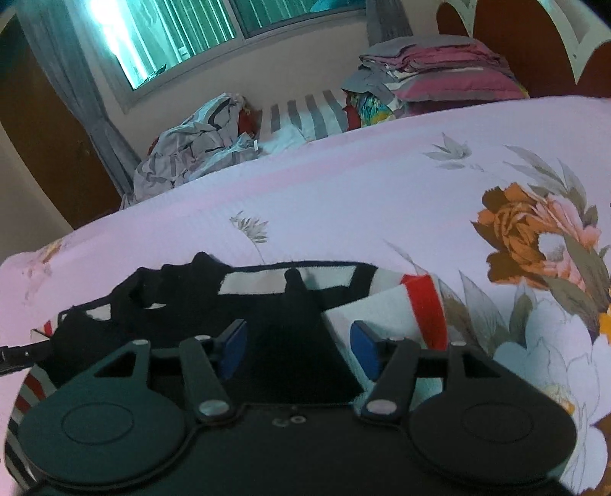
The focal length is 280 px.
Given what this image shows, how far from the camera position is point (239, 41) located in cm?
122.6

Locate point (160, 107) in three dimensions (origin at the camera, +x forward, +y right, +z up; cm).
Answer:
(141.4, -86.7, 94.3)

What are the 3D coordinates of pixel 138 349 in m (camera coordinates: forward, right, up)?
(0.077, -0.052, -0.028)

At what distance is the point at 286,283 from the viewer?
0.20m

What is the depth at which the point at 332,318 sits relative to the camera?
16.9cm

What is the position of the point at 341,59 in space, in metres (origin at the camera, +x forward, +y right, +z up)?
(1.304, 0.235, 1.141)

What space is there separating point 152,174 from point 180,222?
36.66 inches

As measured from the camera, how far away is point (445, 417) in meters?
0.05

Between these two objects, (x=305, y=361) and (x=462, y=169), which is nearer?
(x=305, y=361)

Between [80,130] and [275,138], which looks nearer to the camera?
[275,138]

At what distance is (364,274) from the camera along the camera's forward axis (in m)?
0.19

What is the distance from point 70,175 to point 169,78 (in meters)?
1.08

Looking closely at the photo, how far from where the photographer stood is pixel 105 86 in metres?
1.23

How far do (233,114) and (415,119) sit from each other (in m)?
1.09

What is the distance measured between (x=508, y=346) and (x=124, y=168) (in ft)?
6.58

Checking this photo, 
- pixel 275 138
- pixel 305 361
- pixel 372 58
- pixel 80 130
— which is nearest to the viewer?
pixel 305 361

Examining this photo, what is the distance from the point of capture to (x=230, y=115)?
1.17 m

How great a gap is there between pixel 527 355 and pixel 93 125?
2.08 meters

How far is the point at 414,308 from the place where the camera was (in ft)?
0.52

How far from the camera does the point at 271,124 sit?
1.25m

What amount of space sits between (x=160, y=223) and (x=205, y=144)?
0.94 meters

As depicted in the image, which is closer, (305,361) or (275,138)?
(305,361)

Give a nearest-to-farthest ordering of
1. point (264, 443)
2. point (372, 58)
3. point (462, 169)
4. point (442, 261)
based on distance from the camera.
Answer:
point (264, 443) < point (442, 261) < point (462, 169) < point (372, 58)
